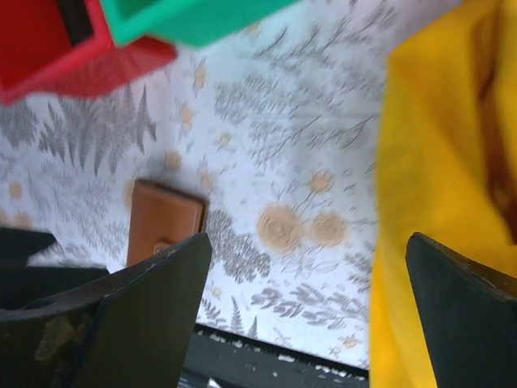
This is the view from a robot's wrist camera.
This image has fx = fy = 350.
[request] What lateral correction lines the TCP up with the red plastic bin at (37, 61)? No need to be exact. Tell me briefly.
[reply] 22 cm to the left.
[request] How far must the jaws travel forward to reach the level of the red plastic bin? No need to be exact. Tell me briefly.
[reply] Approximately 18 cm.
